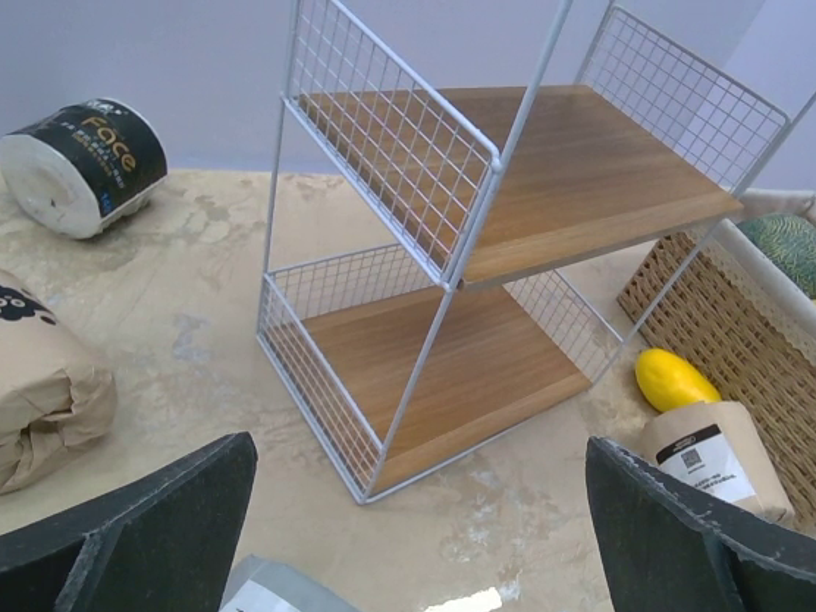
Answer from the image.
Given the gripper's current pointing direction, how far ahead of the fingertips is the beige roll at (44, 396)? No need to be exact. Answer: Still 5 in.
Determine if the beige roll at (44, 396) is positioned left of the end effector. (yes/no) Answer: Yes.
